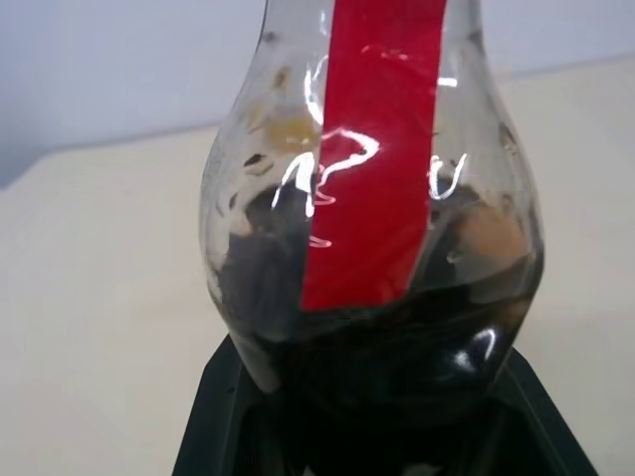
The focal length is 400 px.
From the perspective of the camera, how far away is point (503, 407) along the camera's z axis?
2.61 inches

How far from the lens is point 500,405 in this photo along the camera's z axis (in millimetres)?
67

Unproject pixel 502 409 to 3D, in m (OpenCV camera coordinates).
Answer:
(0.031, 0.029, 0.066)

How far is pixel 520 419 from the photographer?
2.47 inches

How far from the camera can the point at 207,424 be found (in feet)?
0.198

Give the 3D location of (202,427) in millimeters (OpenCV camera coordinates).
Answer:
(-18, 29, 60)

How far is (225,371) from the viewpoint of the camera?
0.226 ft

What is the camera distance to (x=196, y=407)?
6.5 cm

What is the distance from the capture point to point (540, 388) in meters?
0.070

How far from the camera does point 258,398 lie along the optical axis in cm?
6.4

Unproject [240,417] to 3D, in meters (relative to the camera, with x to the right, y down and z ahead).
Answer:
(-0.012, 0.028, 0.061)

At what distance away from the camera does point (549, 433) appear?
0.198 feet
